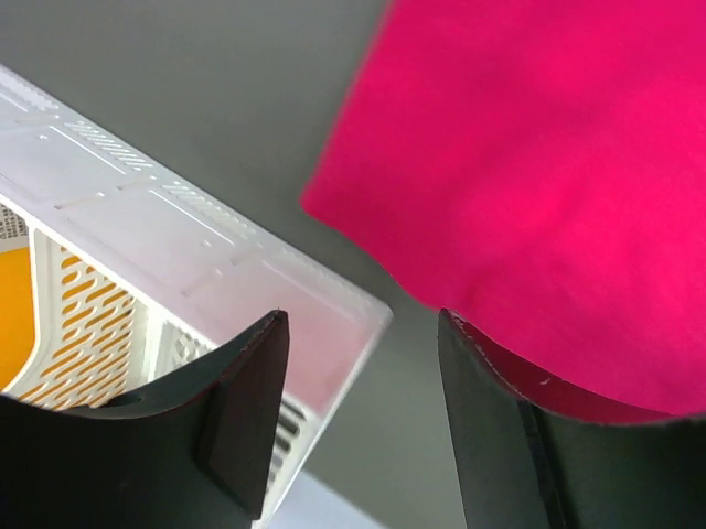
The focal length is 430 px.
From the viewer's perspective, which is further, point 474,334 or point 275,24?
point 275,24

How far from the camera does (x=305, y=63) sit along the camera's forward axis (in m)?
0.207

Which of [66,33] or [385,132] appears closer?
[385,132]

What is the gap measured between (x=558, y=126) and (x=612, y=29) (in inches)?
1.43

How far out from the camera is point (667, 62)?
151 millimetres

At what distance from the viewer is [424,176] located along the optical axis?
20.3cm

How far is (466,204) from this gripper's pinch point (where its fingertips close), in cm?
8.5

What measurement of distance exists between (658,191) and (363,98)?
0.129m

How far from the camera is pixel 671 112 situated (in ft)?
0.512

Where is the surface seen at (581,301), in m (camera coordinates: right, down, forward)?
(0.103, 0.017, 0.198)

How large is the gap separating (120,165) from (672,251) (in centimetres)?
28.9

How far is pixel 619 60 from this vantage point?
6.12 inches

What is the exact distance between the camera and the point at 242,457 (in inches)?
3.75

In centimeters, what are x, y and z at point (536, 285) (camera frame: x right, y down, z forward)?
(8.4, 1.0, 20.3)

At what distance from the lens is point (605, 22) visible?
0.501ft

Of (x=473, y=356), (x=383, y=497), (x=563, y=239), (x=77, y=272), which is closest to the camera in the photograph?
(x=473, y=356)

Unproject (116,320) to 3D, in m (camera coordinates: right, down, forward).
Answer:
(-0.172, 0.039, 0.303)

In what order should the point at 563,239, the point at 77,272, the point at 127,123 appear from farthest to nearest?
the point at 127,123 > the point at 77,272 > the point at 563,239

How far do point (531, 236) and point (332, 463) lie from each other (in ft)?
0.773

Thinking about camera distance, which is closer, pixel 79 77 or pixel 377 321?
pixel 377 321

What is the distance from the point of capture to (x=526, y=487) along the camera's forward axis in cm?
6.7

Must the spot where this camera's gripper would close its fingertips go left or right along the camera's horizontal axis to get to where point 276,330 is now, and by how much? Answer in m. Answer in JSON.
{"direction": "left", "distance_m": 0.026}

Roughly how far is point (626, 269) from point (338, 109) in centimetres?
15.0

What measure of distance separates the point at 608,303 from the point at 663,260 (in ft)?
0.094

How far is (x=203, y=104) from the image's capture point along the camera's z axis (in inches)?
9.49

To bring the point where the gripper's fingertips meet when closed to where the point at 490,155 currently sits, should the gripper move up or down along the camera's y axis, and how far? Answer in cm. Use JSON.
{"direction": "up", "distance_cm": 6.7}

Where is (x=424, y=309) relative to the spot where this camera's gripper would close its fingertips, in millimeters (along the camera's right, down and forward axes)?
(35, 5, 89)
